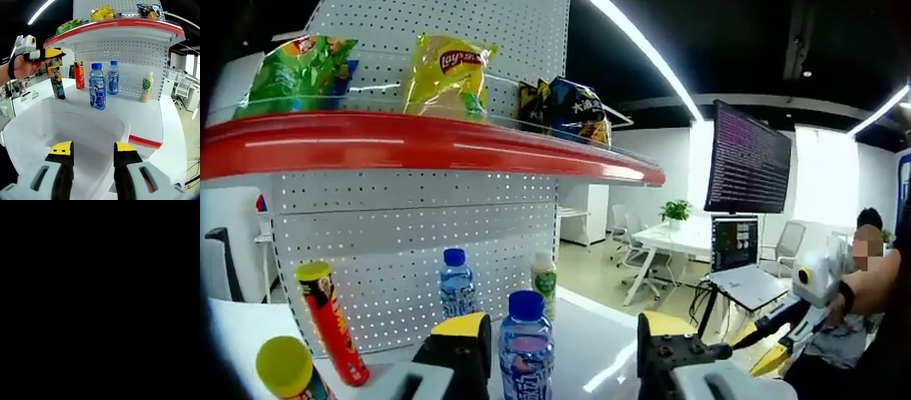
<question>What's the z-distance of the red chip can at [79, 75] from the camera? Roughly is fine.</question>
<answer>60 centimetres.</answer>
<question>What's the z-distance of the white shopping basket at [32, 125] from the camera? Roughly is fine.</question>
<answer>32 centimetres.</answer>
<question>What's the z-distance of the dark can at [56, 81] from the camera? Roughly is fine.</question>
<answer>44 centimetres.</answer>
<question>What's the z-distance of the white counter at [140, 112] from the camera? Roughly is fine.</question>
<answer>39 centimetres.</answer>
